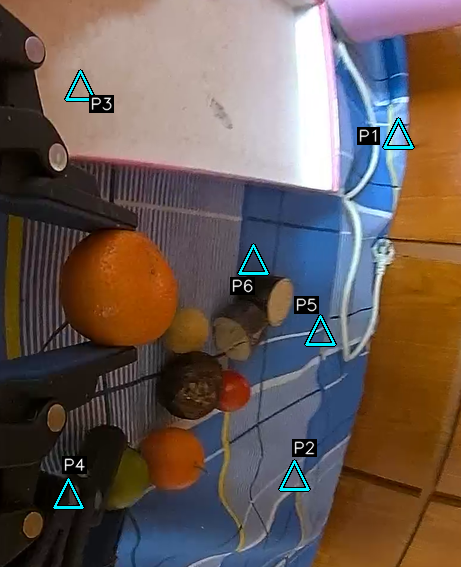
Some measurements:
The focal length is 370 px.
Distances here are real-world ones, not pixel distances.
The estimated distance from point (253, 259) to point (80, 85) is 165 millimetres.
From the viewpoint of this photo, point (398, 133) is 434 millimetres away.
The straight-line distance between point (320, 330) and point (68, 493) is 308 millimetres.
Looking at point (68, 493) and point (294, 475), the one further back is point (294, 475).
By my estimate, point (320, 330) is 359 millimetres from the camera.
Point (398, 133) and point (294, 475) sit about 459 millimetres from each other.
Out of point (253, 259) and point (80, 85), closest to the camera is point (80, 85).
